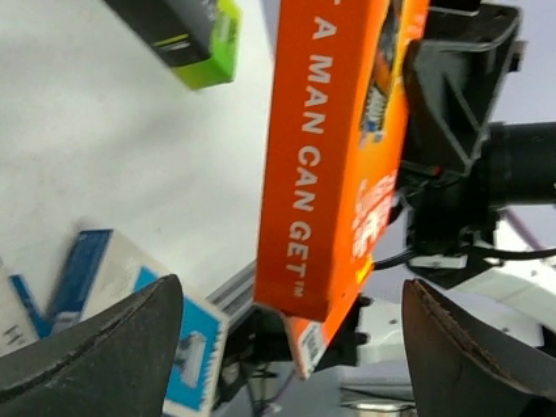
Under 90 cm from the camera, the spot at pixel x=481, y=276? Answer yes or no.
yes
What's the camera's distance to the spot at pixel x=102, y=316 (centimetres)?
11.0 cm
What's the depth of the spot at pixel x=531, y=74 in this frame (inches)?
29.2 in
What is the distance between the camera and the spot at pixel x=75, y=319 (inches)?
14.3 in
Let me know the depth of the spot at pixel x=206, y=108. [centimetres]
62.2 cm
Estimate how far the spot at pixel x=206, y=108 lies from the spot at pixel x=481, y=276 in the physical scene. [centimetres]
37.4 cm
